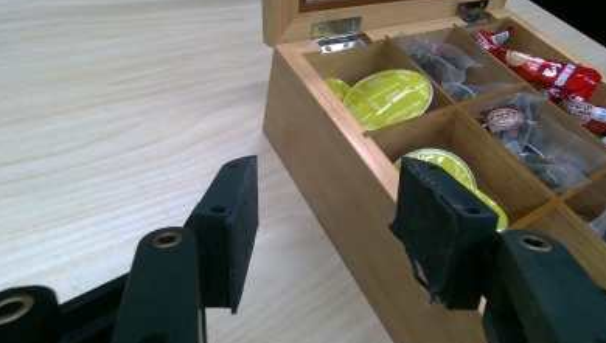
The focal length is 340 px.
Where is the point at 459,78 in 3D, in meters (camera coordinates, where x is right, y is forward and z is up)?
(0.097, 0.208, 0.058)

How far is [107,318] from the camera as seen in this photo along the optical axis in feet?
0.203

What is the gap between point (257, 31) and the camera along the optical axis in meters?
0.334

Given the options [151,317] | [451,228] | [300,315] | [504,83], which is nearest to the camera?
[151,317]

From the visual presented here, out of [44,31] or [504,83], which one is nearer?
[504,83]

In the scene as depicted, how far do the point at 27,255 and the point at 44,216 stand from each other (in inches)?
0.90

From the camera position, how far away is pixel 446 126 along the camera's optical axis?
0.198 meters

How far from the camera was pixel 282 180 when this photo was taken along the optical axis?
0.759 feet

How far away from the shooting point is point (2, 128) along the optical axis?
215mm

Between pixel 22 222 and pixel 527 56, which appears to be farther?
pixel 527 56

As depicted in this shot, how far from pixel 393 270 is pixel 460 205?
9.4 cm

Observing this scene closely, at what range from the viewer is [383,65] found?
0.754 ft

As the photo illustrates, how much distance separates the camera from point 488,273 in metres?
0.073

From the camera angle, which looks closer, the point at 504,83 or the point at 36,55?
the point at 504,83

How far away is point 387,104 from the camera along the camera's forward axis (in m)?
0.195

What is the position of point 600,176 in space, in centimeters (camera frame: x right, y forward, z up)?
(15.8, 18.0, -0.2)

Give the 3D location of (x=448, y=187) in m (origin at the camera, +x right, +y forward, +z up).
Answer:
(0.037, 0.086, -0.004)

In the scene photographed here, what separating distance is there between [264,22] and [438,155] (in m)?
0.126

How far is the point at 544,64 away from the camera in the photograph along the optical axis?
0.720 ft

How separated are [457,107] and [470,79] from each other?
6.9cm

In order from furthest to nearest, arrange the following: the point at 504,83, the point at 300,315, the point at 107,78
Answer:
the point at 107,78
the point at 504,83
the point at 300,315

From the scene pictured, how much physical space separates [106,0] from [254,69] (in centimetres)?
16.7

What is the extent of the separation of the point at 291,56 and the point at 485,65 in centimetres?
14.4
